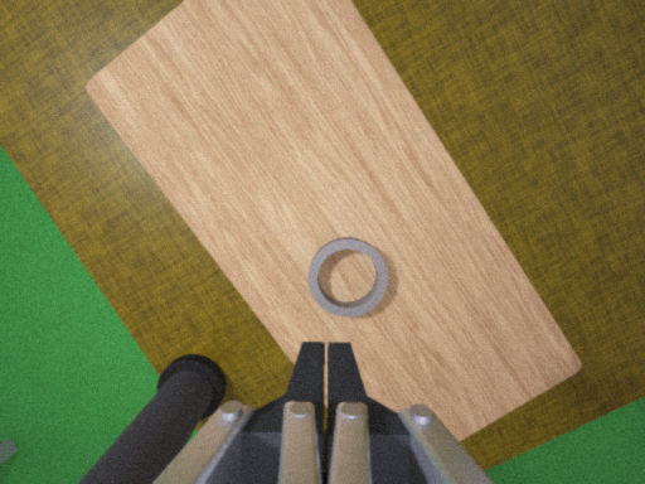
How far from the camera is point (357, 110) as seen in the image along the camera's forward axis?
394 mm

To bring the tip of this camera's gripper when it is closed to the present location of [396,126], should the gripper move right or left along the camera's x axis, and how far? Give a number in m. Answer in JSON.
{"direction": "right", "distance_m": 0.090}

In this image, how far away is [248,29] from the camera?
0.383 metres

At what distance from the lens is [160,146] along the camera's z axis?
406 mm

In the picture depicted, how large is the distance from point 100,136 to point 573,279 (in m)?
0.638

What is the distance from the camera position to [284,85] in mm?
392

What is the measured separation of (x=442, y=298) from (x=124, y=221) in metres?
0.434

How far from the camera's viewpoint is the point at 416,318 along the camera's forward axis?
0.431 meters

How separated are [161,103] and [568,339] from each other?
0.613 meters

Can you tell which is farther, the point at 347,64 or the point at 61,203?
the point at 61,203

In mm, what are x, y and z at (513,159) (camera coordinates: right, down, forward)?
(238, -103, 399)

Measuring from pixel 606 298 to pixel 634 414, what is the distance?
4.755 ft

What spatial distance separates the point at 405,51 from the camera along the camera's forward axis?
1.259 feet

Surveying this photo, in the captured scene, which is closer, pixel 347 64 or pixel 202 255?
pixel 347 64

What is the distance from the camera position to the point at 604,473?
1.377m

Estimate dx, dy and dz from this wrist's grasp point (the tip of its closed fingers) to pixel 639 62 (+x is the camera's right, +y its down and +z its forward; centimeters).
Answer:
(37.5, -25.9, 26.8)

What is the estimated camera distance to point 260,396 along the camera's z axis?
45.3cm

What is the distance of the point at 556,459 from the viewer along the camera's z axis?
1372mm

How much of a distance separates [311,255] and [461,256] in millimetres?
196

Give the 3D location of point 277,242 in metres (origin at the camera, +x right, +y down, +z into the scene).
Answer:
(-0.059, 0.001, 0.420)

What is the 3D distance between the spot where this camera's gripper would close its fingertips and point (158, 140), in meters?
0.400

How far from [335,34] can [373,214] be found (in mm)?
220

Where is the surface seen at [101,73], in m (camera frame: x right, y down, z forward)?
(-0.273, -0.207, 0.394)
